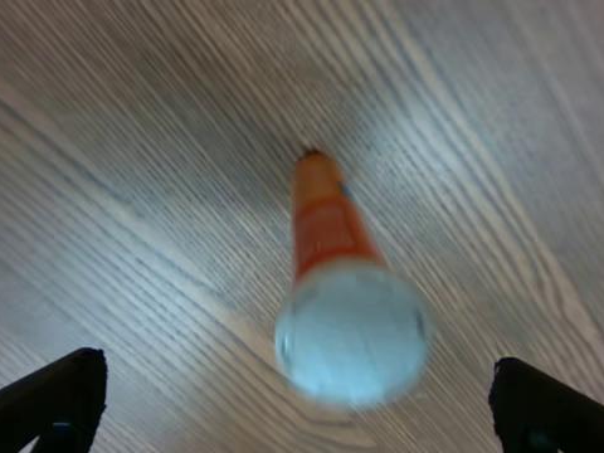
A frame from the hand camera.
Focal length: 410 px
Estimate the real-world distance between the surface at (x=312, y=335) and the surface at (x=345, y=347). Give it in inches. Tell me briefly.

Approximately 0.3 in.

is the surface at (x=312, y=335) nearer to camera compared to the surface at (x=253, y=336)
(yes/no)

Yes.

Who's closer to the camera, the surface at (x=345, y=347) or the surface at (x=563, y=266)? Tell me briefly.

The surface at (x=345, y=347).

